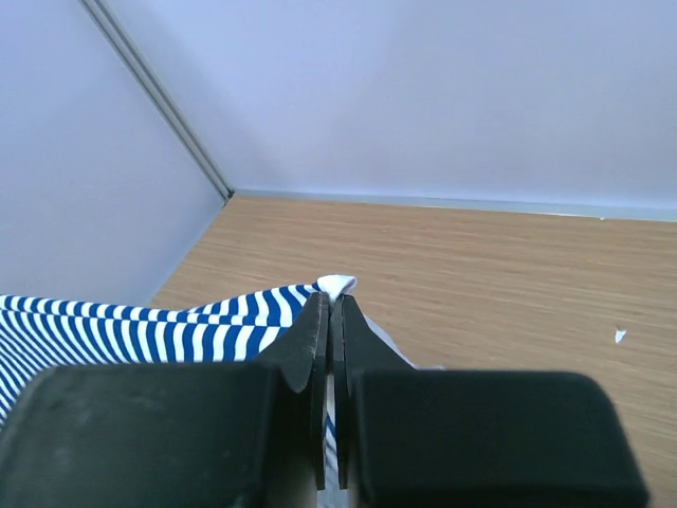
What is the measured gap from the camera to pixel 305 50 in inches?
24.64

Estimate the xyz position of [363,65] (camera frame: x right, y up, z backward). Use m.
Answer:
(0.034, 0.276, -0.604)

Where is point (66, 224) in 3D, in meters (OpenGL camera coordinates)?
(-0.502, 0.053, -0.752)

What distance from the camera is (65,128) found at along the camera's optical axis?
2.387 feet

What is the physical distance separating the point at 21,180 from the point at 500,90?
0.764 m

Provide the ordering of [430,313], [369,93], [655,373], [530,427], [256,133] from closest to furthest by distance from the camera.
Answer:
[530,427] → [655,373] → [430,313] → [369,93] → [256,133]

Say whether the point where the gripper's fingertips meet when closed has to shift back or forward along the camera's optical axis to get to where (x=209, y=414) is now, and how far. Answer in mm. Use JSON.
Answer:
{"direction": "back", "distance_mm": 118}

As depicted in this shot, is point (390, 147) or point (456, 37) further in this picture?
point (390, 147)

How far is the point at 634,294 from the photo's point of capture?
507mm

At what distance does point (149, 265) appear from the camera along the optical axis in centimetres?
90.2

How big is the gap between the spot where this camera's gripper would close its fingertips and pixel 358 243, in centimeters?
58.4

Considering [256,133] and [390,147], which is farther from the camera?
[256,133]

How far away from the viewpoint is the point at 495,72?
0.530 m

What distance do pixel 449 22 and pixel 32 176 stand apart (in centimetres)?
70.2

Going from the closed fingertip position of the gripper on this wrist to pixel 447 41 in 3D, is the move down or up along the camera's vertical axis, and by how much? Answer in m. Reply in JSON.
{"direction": "up", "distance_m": 0.289}

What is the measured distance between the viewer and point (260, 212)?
2.940ft

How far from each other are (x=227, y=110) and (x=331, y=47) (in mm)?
294

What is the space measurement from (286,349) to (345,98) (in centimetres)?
63.5

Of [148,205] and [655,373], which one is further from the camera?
[148,205]

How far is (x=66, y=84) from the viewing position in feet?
2.359

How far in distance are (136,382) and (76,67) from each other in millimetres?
896

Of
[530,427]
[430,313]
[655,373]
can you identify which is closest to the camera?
[530,427]

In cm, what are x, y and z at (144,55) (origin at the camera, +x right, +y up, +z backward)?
(-37.6, 38.1, -78.9)

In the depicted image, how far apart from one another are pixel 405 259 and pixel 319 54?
34.1cm

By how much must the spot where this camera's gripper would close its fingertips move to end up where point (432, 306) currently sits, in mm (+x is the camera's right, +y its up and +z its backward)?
(136, -58, -449)

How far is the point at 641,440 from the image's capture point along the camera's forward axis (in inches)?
16.21

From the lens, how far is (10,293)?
2.272 ft
